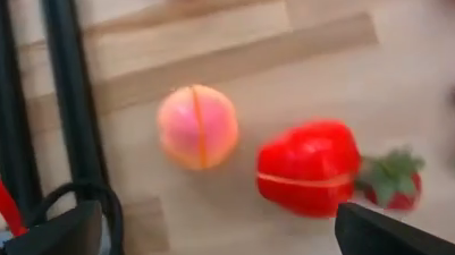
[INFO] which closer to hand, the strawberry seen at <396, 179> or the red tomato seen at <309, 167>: The red tomato
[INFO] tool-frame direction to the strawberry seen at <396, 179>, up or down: Down
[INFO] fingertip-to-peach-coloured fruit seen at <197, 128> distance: 4.7 inches
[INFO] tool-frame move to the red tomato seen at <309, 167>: 2.4 inches to the right, 1.0 inches down and 4.0 inches forward
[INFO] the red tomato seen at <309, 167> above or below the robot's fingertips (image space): Above
